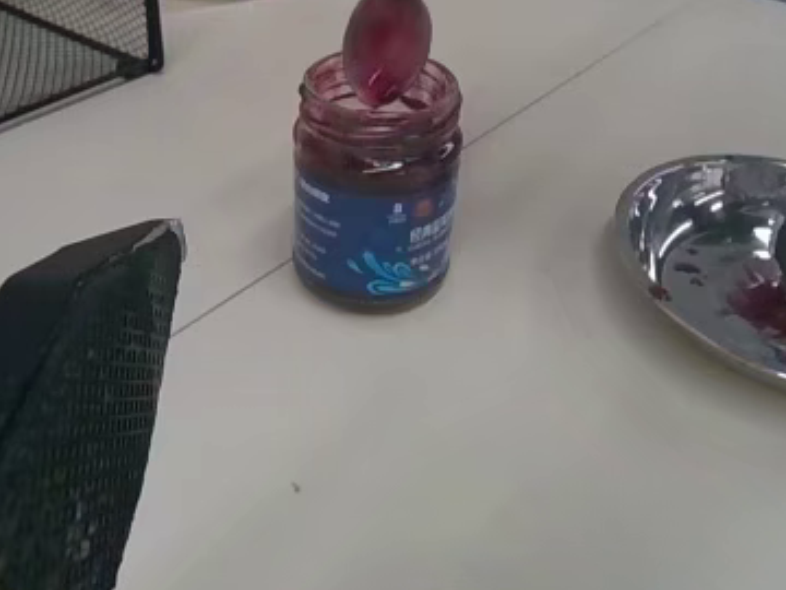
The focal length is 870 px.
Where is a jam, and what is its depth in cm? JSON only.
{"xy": [378, 184], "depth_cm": 27.2}
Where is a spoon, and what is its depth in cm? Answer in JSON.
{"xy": [396, 3], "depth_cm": 26.8}
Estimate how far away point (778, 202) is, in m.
0.362
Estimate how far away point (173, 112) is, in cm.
41.7
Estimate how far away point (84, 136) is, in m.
0.393
